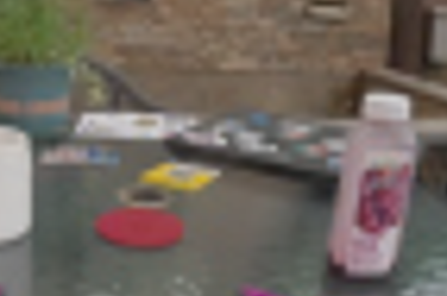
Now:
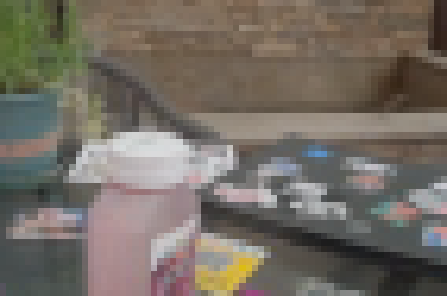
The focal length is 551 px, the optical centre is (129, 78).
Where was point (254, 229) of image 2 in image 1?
[211, 160]
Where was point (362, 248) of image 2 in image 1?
[282, 168]
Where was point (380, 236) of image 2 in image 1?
[297, 161]
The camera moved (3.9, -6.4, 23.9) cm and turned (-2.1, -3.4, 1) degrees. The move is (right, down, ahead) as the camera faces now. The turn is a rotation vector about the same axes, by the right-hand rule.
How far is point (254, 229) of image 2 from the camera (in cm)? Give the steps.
Same point in image 1: (211, 160)
Lens distortion: too large to triangulate
Depth by eye ≈ 53.1 cm
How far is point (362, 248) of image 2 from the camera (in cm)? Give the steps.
Same point in image 1: (282, 168)
Lens distortion: too large to triangulate
Depth by eye ≈ 46.1 cm
